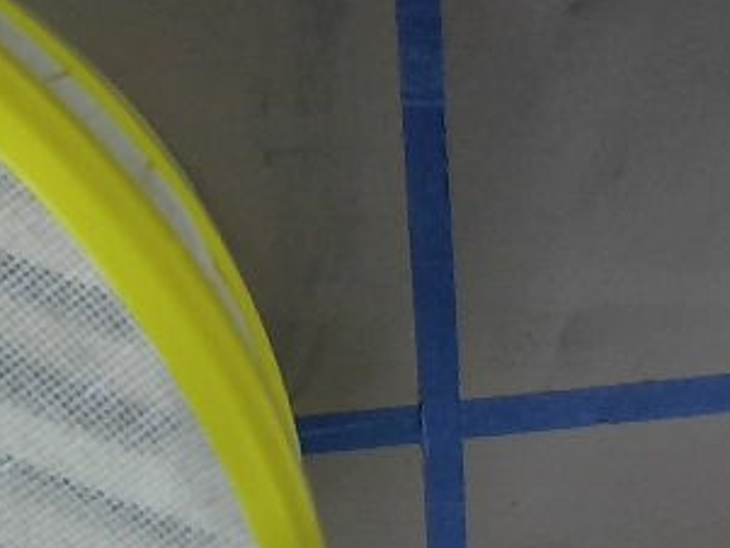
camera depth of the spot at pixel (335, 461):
27.4 centimetres.
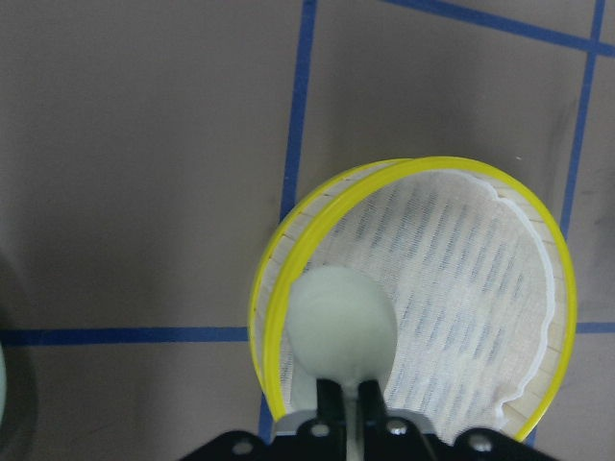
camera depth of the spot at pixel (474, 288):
31.6 centimetres.
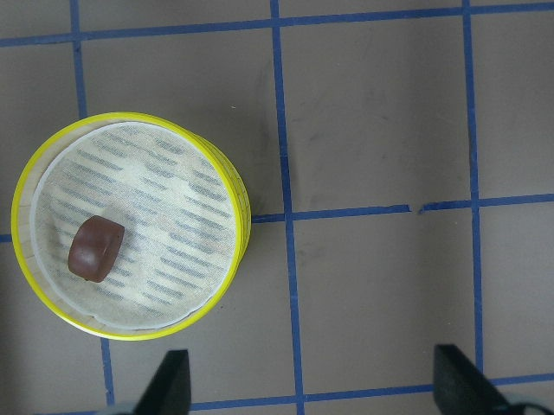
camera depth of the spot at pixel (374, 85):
49.5 centimetres.
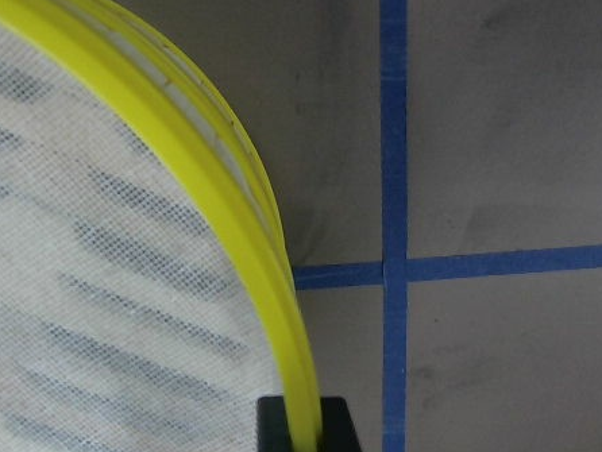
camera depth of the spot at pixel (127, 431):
16.8 centimetres.
